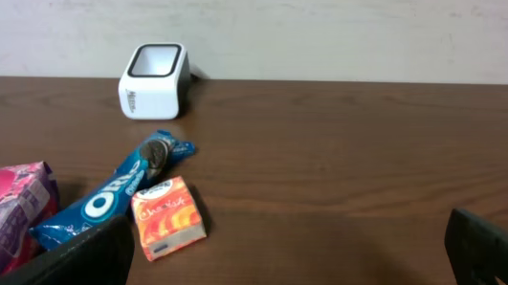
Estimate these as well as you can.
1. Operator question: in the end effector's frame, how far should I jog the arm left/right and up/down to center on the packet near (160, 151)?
Left: 5.7 inches, then down: 4.0 inches.
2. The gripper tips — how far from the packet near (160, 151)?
11.7 inches.
